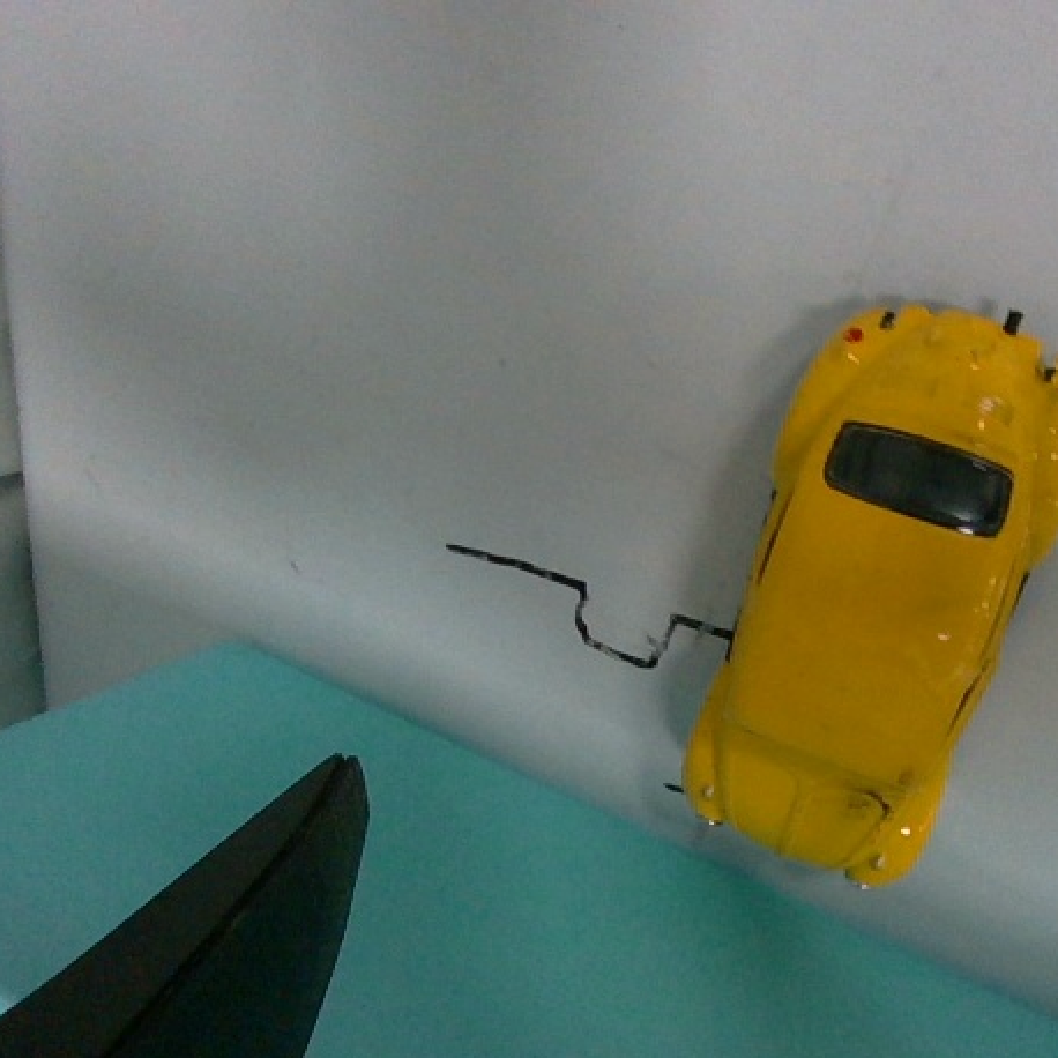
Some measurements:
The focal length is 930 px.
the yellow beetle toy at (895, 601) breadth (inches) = 1.5
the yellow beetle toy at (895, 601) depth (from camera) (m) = 0.133
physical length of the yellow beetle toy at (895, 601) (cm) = 9.5
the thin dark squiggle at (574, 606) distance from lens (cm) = 19.4
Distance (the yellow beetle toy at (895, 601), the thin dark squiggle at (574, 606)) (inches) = 3.1
